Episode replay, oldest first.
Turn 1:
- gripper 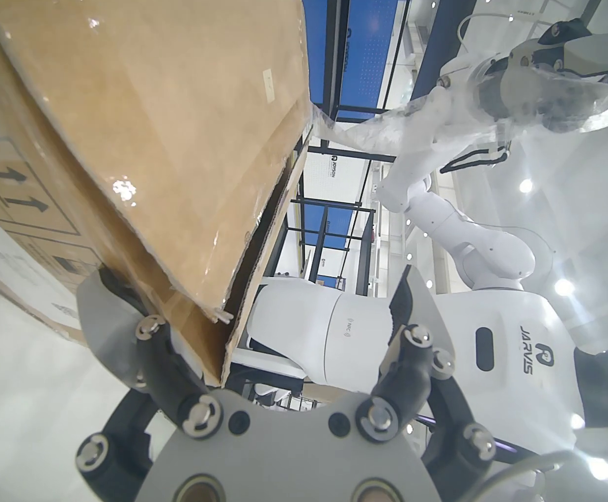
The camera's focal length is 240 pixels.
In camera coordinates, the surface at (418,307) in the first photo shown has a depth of 0.096m.
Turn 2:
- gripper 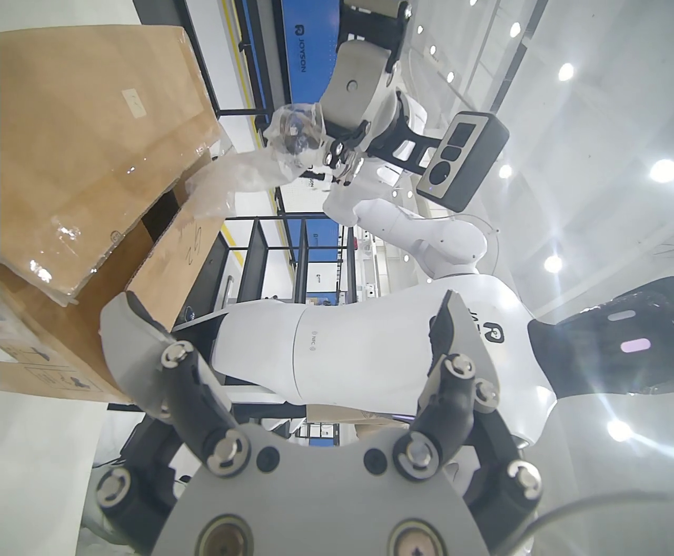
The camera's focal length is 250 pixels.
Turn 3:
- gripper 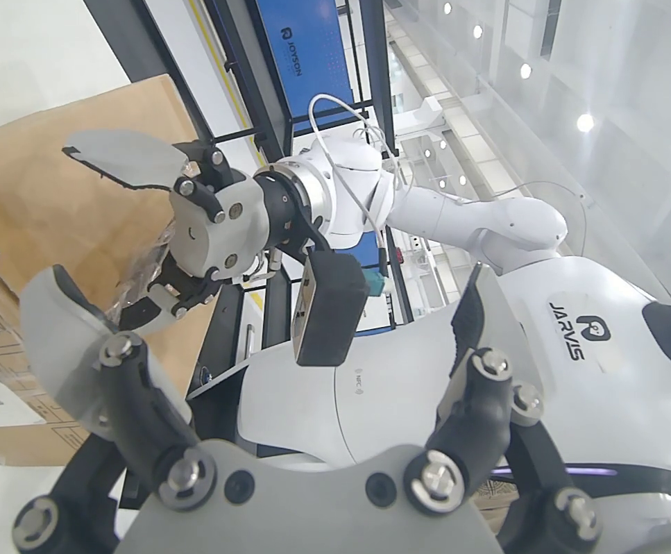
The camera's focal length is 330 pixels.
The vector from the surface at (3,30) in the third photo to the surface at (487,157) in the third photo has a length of 5.647m.
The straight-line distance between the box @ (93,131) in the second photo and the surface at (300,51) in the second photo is 3.028m.
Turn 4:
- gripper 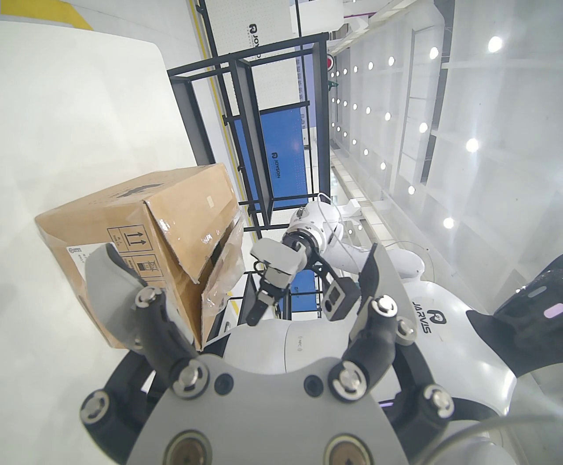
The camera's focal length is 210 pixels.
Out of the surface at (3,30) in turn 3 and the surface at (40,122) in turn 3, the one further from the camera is the surface at (3,30) in turn 3.
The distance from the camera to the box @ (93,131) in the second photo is 0.152m.
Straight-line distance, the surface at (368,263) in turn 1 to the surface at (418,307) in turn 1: 1.443m.
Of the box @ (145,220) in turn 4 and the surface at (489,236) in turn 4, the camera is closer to the box @ (145,220) in turn 4.
